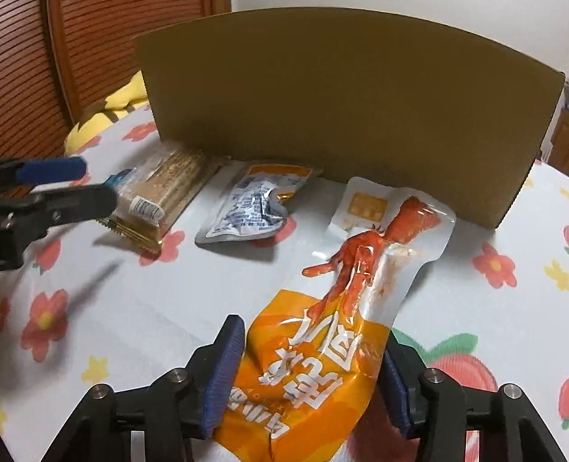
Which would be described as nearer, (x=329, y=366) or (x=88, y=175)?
(x=329, y=366)

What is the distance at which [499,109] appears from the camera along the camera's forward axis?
4.11 inches

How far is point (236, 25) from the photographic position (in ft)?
0.45

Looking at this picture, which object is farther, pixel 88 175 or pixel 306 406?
pixel 88 175

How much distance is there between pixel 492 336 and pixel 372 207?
0.10m

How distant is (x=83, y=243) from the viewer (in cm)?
17.4

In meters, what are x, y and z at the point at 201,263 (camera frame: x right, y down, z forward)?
(-0.048, 0.018, 0.154)

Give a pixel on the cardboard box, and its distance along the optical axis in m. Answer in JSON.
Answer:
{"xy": [347, 101], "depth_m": 0.148}

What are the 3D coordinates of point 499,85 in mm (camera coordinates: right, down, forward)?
(107, -77, 95)

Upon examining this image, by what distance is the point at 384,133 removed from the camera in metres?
0.15

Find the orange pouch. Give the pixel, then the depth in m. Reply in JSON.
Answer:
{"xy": [311, 359], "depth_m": 0.095}

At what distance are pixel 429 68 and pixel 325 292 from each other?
0.411 ft

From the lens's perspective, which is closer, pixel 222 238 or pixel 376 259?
pixel 376 259

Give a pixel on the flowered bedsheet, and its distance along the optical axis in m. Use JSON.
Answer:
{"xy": [518, 207], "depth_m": 0.174}

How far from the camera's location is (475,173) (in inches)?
5.44

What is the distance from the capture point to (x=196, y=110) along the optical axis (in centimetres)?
20.3

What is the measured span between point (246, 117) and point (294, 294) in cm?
13.3

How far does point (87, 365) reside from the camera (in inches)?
4.29

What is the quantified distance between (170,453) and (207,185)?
184 mm

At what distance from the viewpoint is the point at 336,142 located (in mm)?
173
